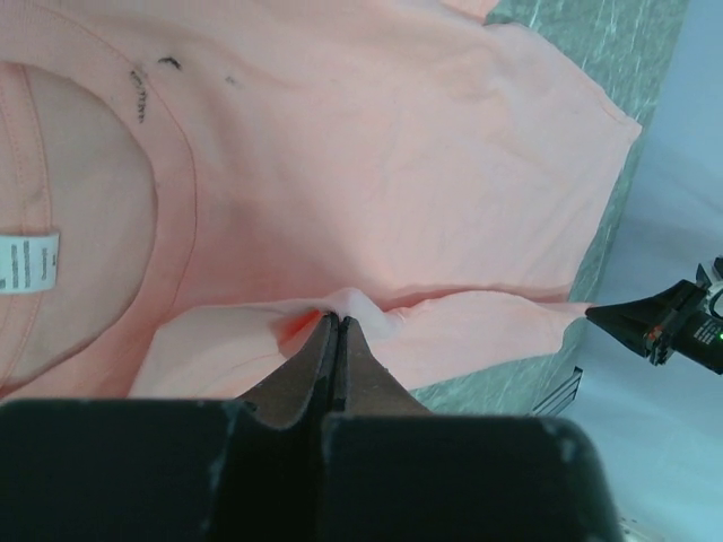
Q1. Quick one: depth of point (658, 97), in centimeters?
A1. around 61.4 cm

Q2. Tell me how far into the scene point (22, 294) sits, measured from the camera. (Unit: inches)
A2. around 7.7 in

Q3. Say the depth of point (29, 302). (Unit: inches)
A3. around 7.9 in

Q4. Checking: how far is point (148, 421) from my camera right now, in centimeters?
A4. around 3.3 cm

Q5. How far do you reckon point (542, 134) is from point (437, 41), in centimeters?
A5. around 19.1 cm

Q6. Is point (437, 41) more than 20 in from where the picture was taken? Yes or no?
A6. no

